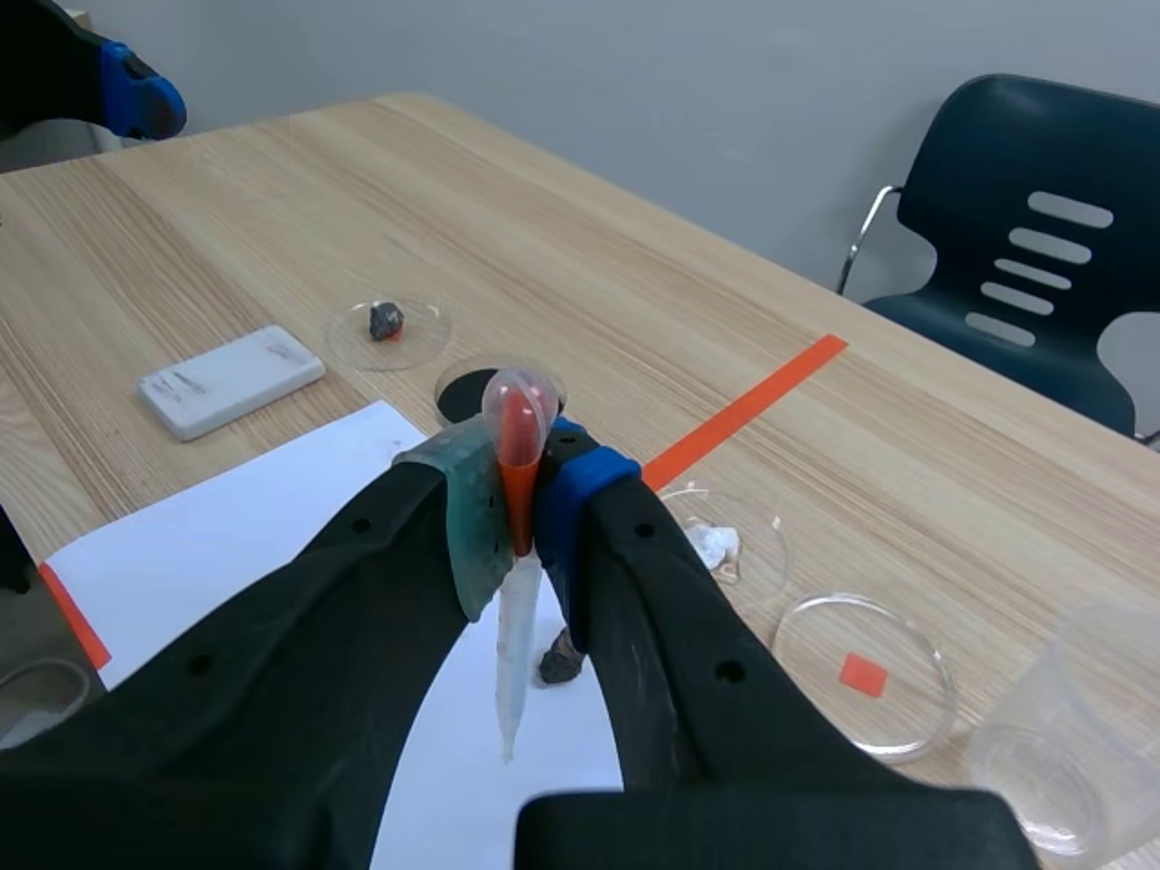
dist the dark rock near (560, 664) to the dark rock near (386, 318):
0.305 meters
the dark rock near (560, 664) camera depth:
0.341 meters
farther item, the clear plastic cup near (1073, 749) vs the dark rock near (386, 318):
the dark rock
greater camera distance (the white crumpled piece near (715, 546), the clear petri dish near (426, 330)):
the clear petri dish
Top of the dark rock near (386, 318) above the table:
0.020 meters
